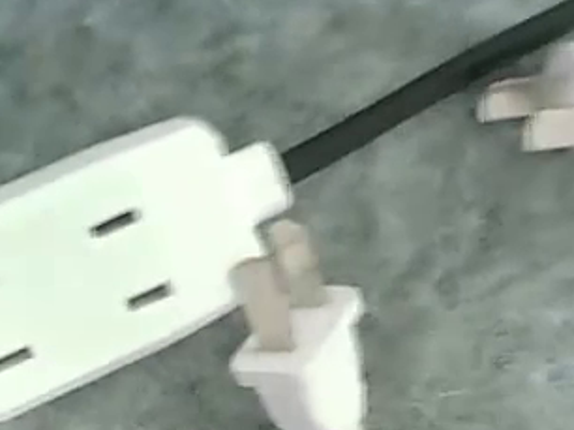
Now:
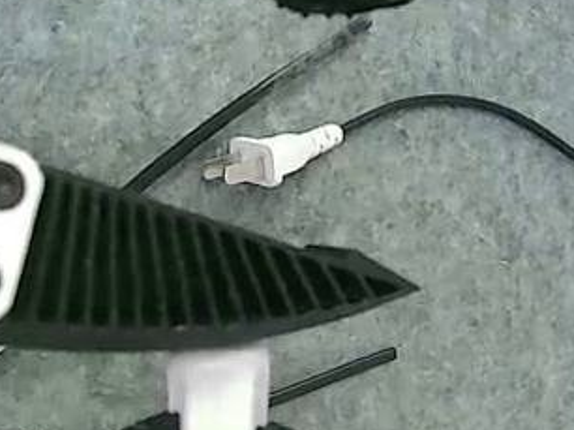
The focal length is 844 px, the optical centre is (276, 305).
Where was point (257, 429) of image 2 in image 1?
moved
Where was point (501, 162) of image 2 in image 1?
out of view
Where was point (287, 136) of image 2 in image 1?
out of view
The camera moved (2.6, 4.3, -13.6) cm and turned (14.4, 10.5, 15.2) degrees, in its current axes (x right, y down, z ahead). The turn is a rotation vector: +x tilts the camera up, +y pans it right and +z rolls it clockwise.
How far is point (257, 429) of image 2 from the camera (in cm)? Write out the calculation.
In image 1: it moved, so can't triangulate
Depth ~ 12.6 cm
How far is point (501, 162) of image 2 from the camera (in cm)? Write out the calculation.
In image 1: out of view, so can't triangulate
Depth ~ 33.3 cm
